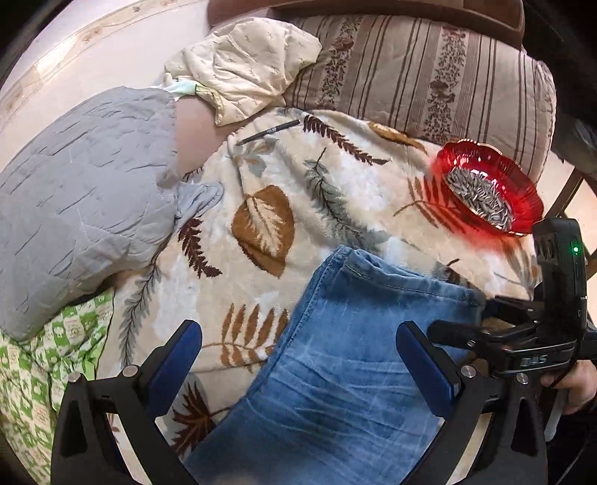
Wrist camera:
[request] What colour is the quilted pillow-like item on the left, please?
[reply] Grey
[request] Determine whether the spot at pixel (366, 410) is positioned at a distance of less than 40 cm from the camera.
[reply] Yes.
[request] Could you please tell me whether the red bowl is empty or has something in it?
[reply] It has something in it
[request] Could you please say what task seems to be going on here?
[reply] Grippers seem to be handling or folding a pair of jeans on a bed or sofa.
